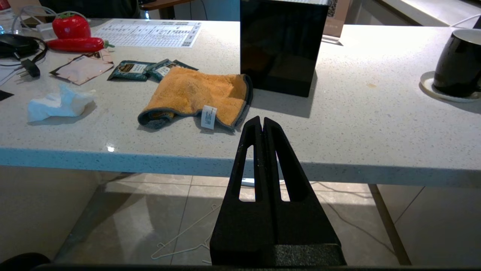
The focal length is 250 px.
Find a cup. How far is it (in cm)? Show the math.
Location: (456, 62)
Opposite edges: (456, 29), (456, 97)
Span in pixels = 97 − 29 = 68 px
Actual span ≈ 11.6 cm
Depth = focal length × actual span ÷ span in pixels = 250 × 11.6 ÷ 68 = 42.6 cm
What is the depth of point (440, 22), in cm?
79.8
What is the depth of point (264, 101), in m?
0.429
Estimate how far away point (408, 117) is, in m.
0.398
